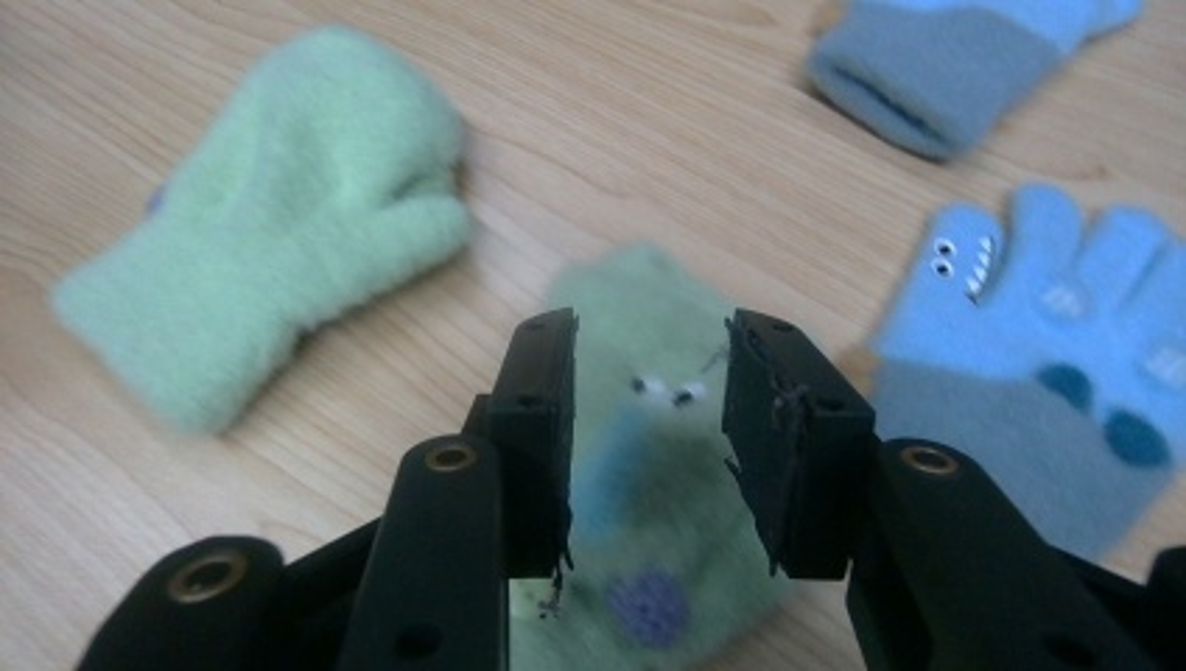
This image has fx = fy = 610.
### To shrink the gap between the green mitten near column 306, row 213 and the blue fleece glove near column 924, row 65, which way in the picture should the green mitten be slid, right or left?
right

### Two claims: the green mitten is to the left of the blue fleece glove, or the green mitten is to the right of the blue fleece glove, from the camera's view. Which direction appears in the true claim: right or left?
left

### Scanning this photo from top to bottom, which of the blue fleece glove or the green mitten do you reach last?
the green mitten

